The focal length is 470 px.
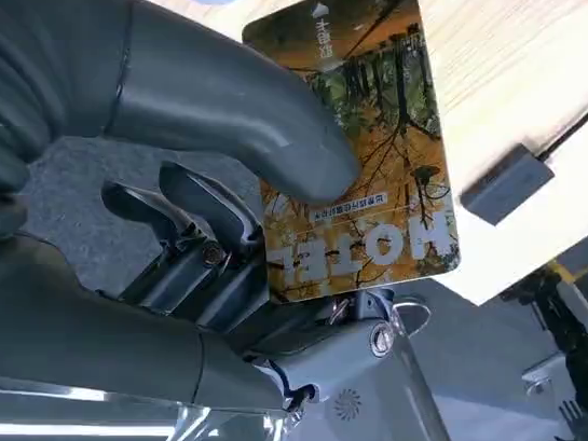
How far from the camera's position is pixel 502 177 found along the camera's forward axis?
36.1 centimetres

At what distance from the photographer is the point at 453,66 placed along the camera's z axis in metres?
0.30

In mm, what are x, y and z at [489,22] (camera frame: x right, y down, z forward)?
(122, -124, 281)

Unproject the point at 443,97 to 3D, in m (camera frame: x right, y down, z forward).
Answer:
(0.104, -0.085, 0.316)

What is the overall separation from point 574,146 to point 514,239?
0.395 feet

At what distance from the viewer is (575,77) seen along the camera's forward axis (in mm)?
320

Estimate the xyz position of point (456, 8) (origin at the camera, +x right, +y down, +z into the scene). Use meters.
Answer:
(0.097, -0.127, 0.271)

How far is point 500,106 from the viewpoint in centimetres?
32.8

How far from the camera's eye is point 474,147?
353mm

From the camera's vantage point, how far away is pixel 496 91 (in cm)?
31.9

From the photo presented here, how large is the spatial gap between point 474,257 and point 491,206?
0.315ft

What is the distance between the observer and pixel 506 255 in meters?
0.47

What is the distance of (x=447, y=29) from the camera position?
0.28 metres

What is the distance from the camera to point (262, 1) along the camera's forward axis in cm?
25.6
